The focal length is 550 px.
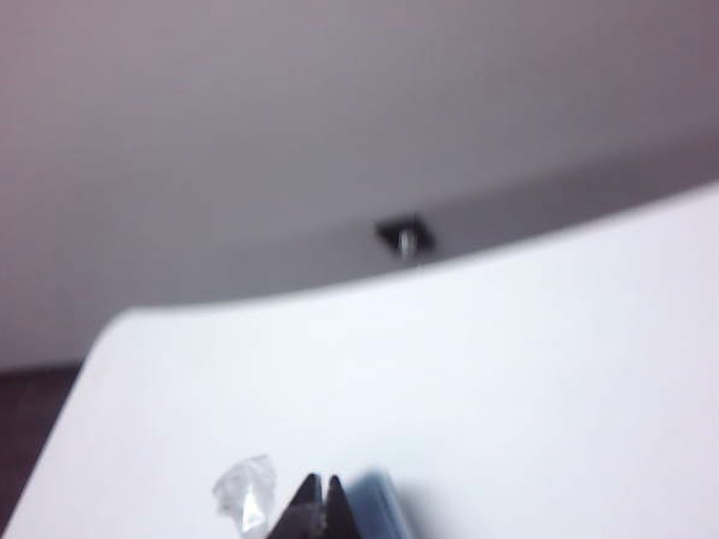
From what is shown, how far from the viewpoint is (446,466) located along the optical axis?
1.167 ft

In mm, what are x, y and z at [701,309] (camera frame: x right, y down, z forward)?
(206, 24, 331)

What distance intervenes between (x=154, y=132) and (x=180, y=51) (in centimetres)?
17.0

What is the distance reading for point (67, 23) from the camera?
0.74 meters

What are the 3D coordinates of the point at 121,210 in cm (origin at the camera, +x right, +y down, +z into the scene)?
(-44.5, -11.1, 105.3)

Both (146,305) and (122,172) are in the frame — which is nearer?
(122,172)

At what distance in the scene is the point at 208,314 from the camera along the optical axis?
1.933ft

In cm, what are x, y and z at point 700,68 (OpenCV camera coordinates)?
(38.8, -22.8, 62.3)

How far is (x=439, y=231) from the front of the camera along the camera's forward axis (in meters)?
0.96

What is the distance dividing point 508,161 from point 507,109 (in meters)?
0.09

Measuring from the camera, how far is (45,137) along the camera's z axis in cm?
92.3

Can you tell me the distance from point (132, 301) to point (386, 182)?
779 mm

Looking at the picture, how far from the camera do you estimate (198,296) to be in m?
1.28

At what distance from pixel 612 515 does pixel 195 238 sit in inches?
36.94

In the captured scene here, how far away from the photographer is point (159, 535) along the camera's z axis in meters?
0.45

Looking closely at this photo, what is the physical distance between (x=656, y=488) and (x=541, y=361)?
0.10m

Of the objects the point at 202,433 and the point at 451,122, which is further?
the point at 451,122

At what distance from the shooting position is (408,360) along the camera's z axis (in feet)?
1.38

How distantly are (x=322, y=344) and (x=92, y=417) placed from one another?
0.28m

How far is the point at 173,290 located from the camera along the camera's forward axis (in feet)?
4.17

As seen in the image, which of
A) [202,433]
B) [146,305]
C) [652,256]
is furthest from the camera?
[146,305]

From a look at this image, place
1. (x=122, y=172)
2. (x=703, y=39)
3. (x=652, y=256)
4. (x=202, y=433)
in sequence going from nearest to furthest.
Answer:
1. (x=652, y=256)
2. (x=202, y=433)
3. (x=703, y=39)
4. (x=122, y=172)
